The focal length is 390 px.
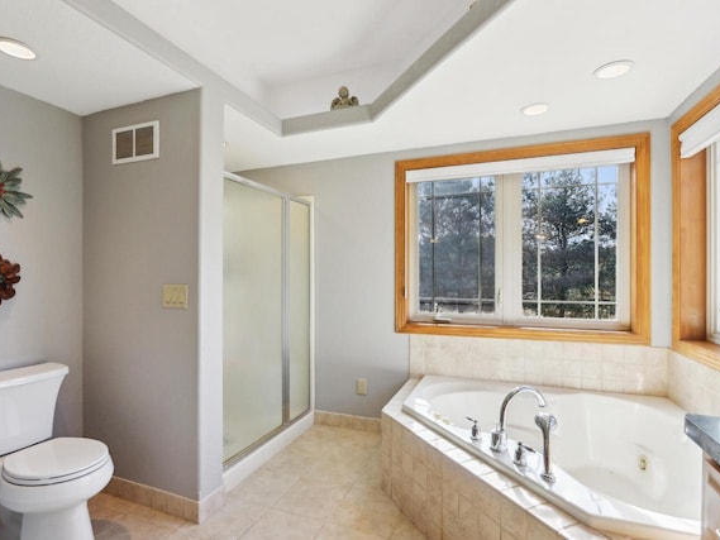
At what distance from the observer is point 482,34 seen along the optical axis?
150 centimetres

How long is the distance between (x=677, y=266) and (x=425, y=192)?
5.32 ft

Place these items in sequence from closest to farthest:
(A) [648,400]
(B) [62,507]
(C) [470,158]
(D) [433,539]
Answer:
(B) [62,507] < (D) [433,539] < (A) [648,400] < (C) [470,158]

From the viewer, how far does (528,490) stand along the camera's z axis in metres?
1.45

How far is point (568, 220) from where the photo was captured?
269cm

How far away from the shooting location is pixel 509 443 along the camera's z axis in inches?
71.5

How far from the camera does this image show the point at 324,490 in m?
2.20

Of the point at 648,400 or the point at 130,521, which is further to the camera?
the point at 648,400

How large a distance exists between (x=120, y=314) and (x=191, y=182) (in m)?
0.84

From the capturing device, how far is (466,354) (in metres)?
2.77

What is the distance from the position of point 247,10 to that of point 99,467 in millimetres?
2252

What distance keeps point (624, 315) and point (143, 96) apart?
316 centimetres

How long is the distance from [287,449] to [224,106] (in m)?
2.24

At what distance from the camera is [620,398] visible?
2.34 metres

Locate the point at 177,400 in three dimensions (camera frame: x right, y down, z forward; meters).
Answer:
(-0.92, 0.66, 1.95)

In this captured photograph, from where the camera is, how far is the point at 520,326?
9.11 ft

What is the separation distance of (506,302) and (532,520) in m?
1.69

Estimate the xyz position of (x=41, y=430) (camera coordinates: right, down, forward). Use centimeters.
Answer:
(-156, 79, 187)

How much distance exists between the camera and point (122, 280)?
82.3 inches

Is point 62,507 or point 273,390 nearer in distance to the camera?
point 62,507

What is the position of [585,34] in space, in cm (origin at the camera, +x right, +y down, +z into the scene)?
(86, -90, 151)

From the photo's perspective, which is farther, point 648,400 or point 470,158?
point 470,158

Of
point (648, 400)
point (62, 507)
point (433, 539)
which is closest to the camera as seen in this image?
point (62, 507)
